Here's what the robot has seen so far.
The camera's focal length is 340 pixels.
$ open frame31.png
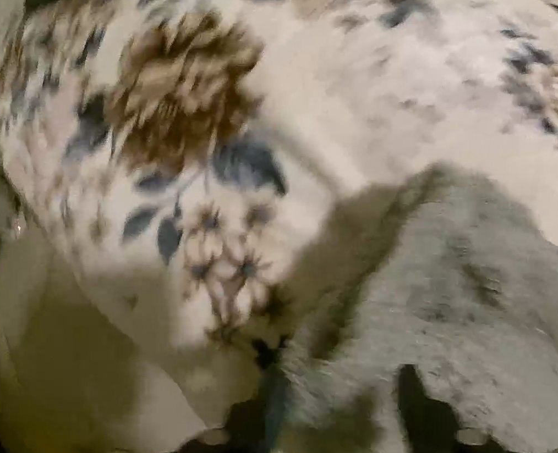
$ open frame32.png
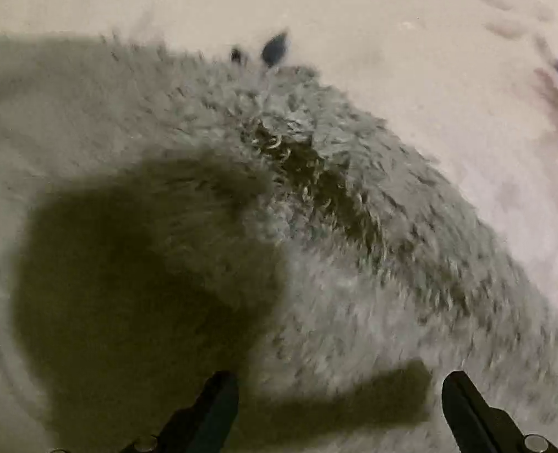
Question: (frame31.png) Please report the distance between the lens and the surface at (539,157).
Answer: 20.6 cm

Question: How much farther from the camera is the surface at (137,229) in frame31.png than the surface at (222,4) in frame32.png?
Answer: 10.0 cm

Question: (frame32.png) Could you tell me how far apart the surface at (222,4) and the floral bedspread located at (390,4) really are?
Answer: 7.9 cm

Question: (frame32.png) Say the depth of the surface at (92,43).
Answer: 13.9 cm

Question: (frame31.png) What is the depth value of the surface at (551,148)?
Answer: 20.7 cm

